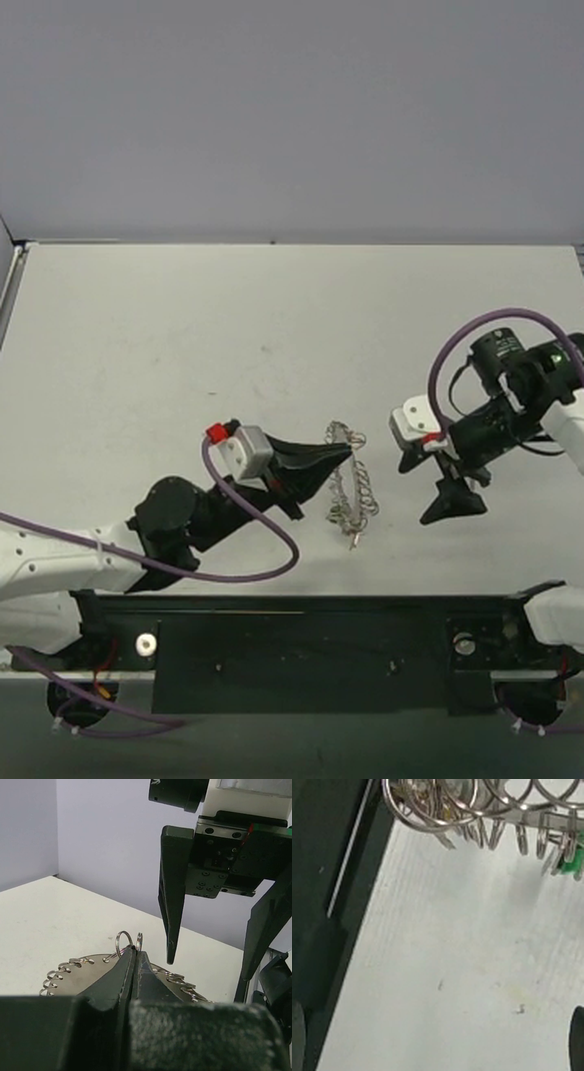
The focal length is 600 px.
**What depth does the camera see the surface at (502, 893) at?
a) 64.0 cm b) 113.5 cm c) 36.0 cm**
c

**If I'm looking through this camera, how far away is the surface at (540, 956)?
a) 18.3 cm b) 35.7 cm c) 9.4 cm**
b

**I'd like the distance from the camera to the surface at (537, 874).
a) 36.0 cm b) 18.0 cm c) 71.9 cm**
a

